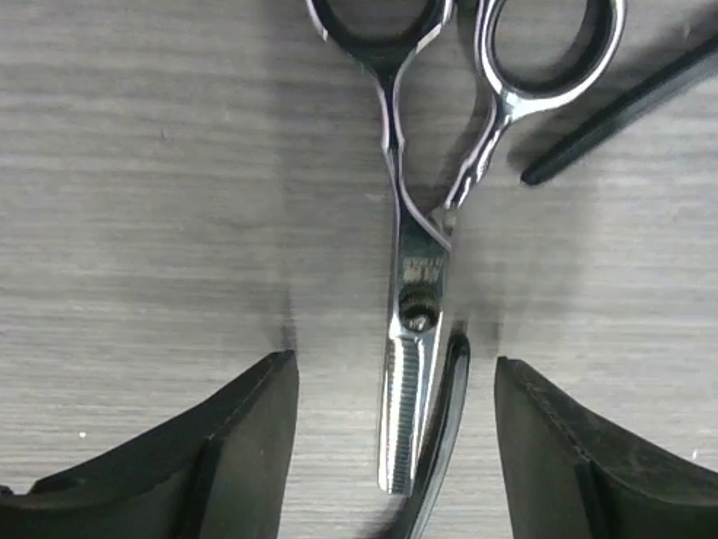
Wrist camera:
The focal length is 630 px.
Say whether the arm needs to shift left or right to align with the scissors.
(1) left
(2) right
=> 2
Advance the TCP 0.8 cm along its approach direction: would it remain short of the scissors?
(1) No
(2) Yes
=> 2
